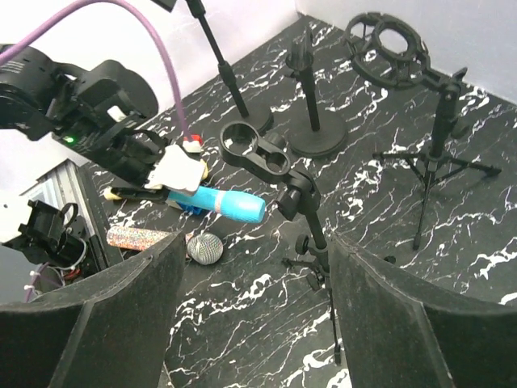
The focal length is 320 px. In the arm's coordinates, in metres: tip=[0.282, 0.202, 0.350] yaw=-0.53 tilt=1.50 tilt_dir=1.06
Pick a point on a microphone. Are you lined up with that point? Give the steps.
Microphone: pixel (241, 206)
Where the gripper would land if it went straight down: (328, 358)
Gap right in the image ≈ -0.091 m
Gap up in the image ≈ 0.187 m
Image right, in the arm's axes = (cos(yaw), sin(yaw)) = (cos(-0.53), sin(-0.53)) = (0.863, -0.506)
Image up, in the arm's axes = (-sin(yaw), cos(yaw)) = (0.506, 0.863)
Move = gap right * image right + gap up * image up = -0.091 * (0.863, -0.506) + 0.187 * (0.506, 0.863) = (0.016, 0.207) m
New position = tip + move = (0.282, 0.202) + (0.016, 0.207) = (0.298, 0.409) m
Length of the move = sqrt(0.016^2 + 0.207^2) = 0.208 m
Lined up (within 0.02 m)? 0.208 >= 0.02, so no
